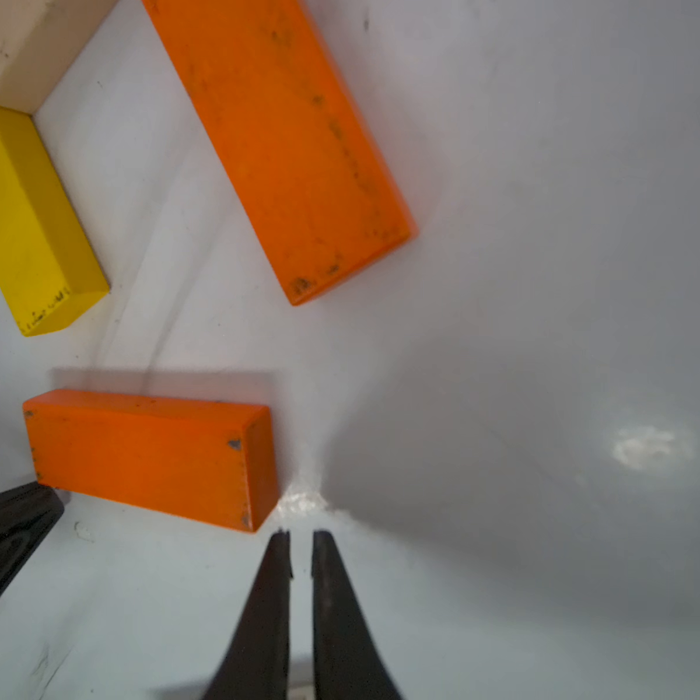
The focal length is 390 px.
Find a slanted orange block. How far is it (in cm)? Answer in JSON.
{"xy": [284, 146], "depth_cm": 7.8}
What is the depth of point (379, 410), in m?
0.096
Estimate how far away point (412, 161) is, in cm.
8.2
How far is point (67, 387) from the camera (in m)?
0.142
